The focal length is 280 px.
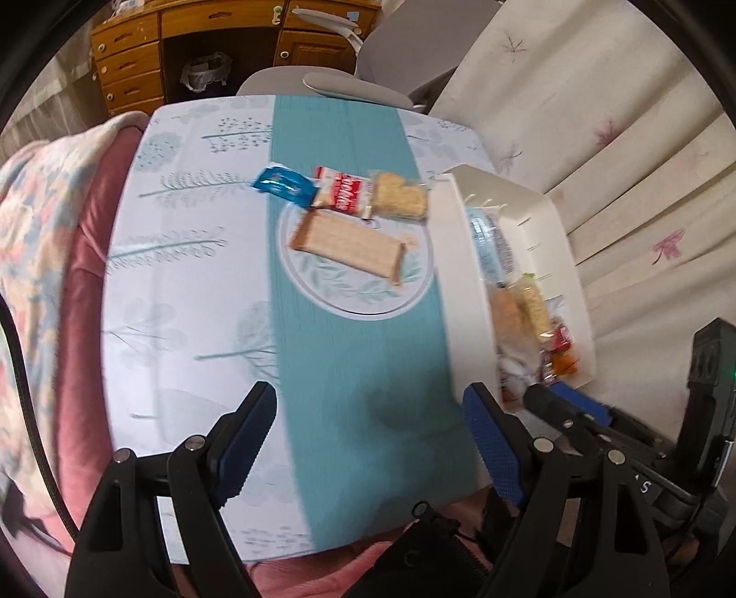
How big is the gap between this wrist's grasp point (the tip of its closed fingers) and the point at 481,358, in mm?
185

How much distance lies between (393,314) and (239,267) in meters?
0.182

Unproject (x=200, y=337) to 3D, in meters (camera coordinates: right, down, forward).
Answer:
(-0.168, 0.026, 0.250)

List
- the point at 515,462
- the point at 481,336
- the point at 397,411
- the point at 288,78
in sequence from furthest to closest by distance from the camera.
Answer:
the point at 288,78 > the point at 397,411 > the point at 481,336 > the point at 515,462

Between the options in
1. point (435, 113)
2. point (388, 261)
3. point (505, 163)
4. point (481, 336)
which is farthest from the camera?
point (435, 113)

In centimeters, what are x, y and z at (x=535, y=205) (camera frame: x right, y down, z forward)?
(29.5, -18.6, 40.7)

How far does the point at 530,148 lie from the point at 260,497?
669 millimetres

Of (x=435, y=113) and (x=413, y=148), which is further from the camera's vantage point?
(x=435, y=113)

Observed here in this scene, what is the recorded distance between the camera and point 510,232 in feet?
1.459

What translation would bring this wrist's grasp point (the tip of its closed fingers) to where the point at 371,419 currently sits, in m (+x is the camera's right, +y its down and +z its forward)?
(0.006, 0.080, 0.158)

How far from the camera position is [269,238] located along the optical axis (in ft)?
0.985

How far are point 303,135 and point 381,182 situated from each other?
0.482ft

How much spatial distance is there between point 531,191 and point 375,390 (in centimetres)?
38.9

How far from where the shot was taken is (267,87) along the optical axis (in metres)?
0.601

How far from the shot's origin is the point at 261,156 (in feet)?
1.059

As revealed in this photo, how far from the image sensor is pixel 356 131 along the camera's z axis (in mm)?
390

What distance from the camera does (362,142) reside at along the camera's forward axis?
38.7 cm

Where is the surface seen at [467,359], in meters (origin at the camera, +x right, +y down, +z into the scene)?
(0.112, 0.053, 0.299)

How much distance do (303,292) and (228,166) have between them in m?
0.204

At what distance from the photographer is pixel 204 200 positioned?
0.929 ft

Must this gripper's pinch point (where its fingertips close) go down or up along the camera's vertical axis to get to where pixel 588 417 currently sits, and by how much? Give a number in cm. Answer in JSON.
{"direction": "down", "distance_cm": 2.2}

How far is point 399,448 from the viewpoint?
0.290 meters

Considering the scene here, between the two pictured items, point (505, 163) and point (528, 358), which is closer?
point (528, 358)

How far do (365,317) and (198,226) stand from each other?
22.2 centimetres

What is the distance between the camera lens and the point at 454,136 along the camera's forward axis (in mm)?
478

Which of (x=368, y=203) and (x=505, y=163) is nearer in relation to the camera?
(x=368, y=203)

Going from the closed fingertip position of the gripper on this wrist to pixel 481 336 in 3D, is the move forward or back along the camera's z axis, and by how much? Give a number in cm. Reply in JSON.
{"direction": "forward", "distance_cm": 14.2}
